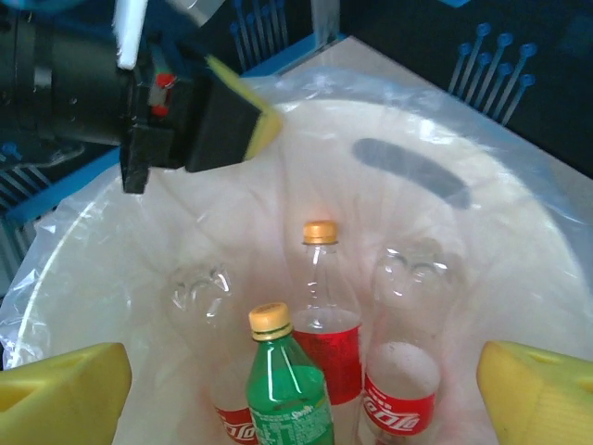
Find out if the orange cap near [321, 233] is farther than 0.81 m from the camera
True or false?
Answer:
False
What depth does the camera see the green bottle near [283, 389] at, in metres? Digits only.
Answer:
0.259
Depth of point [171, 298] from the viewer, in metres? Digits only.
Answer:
0.272
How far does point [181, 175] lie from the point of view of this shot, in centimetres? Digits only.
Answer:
25.4
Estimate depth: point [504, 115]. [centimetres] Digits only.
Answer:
59.1
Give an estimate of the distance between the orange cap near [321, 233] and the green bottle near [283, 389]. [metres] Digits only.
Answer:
0.132
